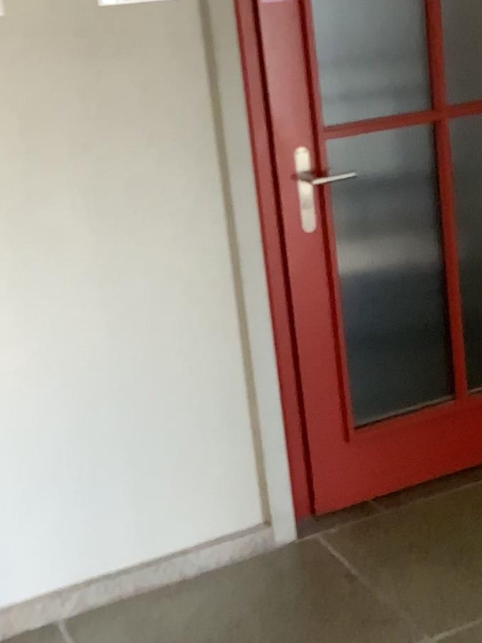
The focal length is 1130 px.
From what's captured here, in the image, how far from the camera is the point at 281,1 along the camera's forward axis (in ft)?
9.52

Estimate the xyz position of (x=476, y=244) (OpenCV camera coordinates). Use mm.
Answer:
(800, -262, 3801)

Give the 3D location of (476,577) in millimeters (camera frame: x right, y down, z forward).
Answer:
(597, 646, 2873)

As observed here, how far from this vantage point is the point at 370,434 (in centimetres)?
333

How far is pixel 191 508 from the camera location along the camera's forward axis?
10.2 ft

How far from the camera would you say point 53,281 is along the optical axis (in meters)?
2.82

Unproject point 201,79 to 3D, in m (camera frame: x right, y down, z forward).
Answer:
(-0.10, -0.60, 2.82)

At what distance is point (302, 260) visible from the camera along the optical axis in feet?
10.2

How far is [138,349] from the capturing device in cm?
294

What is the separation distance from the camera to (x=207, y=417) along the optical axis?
3.05m

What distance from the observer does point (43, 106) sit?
270 centimetres

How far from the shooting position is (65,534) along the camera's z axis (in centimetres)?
299
